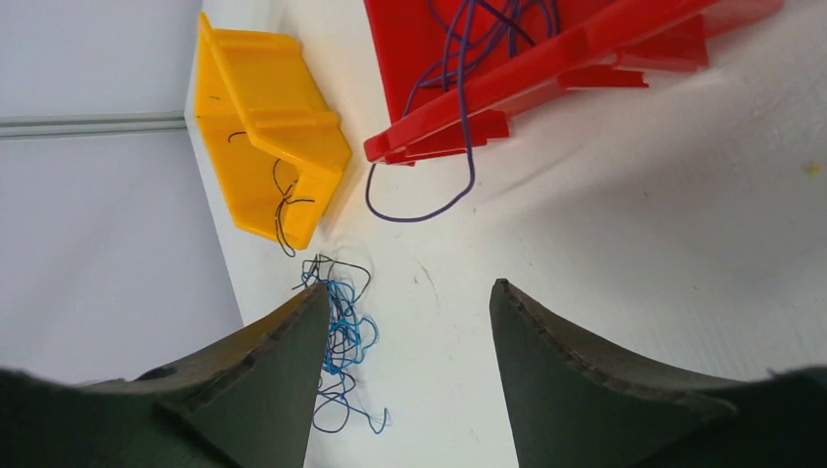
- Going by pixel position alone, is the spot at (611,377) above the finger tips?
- No.
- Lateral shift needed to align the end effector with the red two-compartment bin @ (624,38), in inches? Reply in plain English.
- I'd say 1.9 inches right.
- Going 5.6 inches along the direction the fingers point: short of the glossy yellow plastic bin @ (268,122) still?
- yes
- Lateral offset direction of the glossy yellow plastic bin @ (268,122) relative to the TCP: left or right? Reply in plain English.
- Left.
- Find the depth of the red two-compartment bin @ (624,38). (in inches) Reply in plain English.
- Looks like 3.7 inches.
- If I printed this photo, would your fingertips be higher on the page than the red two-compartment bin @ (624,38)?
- No.
